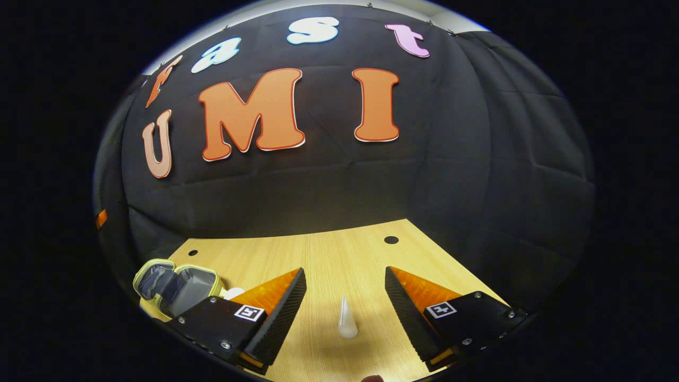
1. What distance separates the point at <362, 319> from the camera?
About 27.0 cm from the camera.
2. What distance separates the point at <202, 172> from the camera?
About 43.7 cm from the camera.
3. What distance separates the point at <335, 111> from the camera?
About 44.8 cm from the camera.
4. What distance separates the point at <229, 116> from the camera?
About 38.0 cm from the camera.
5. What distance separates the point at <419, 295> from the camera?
About 8.5 cm from the camera.
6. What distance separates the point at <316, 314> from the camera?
About 29.0 cm from the camera.
